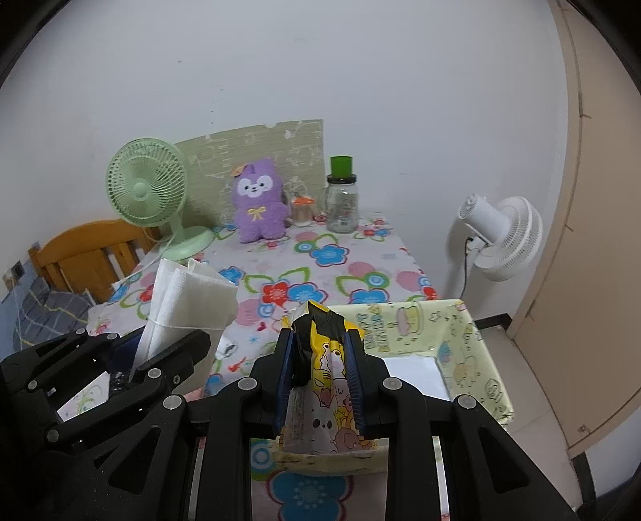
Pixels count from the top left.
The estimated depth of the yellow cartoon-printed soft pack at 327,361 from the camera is 10.3 cm.
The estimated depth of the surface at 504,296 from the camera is 100.6 cm.
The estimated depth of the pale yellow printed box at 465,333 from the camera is 22.3 cm.
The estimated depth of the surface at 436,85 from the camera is 49.6 cm.
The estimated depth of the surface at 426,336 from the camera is 26.8 cm.
